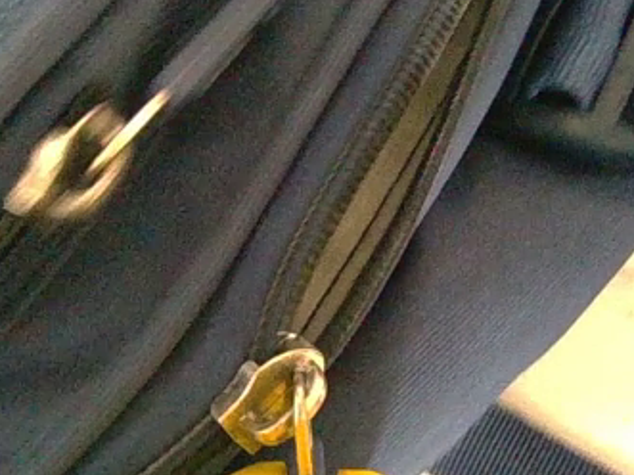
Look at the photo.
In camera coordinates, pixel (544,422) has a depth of 18 centimetres.
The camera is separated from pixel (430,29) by 9 centimetres.
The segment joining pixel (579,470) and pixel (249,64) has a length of 14 centimetres.
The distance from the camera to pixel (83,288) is 9 centimetres.
